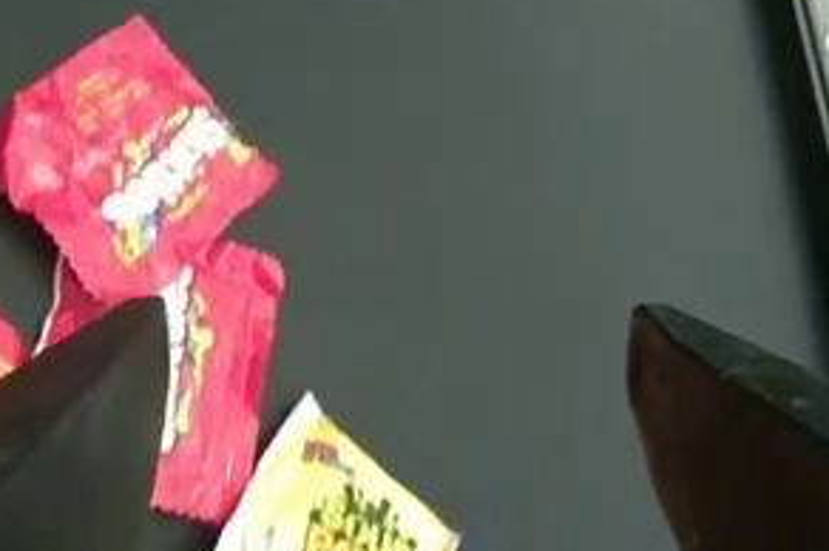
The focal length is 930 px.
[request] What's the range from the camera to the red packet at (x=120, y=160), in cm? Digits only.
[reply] 27.9
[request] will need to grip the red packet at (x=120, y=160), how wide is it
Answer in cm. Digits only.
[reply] 7.1
